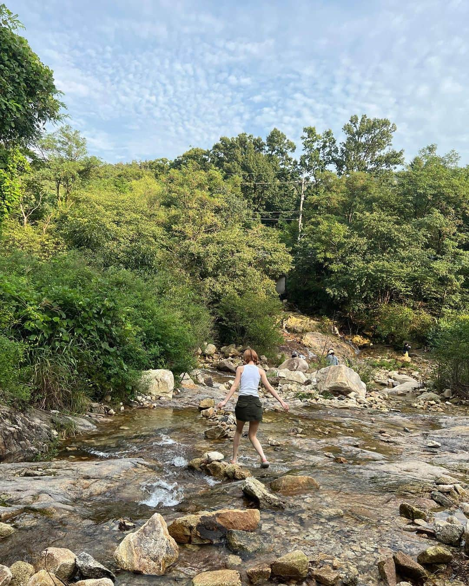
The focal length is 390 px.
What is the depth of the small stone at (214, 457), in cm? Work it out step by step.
Edge pixels: (202, 458), (223, 455)
True size ~ 30.3 cm
Size in the image = sqrt((223 - 202)**2 + (458 - 455)**2) = 21 px
Distance = focal length * true size / size in the image = 390 * 30.3 / 21 = 562.7 cm
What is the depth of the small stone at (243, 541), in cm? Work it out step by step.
Edge pixels: (225, 540), (262, 544)
True size ~ 30.8 cm
Size in the image = sqrt((262 - 225)**2 + (544 - 540)**2) = 37 px
Distance = focal length * true size / size in the image = 390 * 30.8 / 37 = 324.6 cm
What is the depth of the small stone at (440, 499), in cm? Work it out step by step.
Edge pixels: (431, 492), (451, 507)
True size ~ 27.7 cm
Size in the image = sqrt((451 - 431)**2 + (507 - 492)**2) = 25 px
Distance = focal length * true size / size in the image = 390 * 27.7 / 25 = 432.1 cm
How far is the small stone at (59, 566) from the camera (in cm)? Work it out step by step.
Edge pixels: (41, 552), (75, 572)
True size ~ 27.7 cm
Size in the image = sqrt((75 - 41)**2 + (572 - 552)**2) = 39 px
Distance = focal length * true size / size in the image = 390 * 27.7 / 39 = 277.0 cm
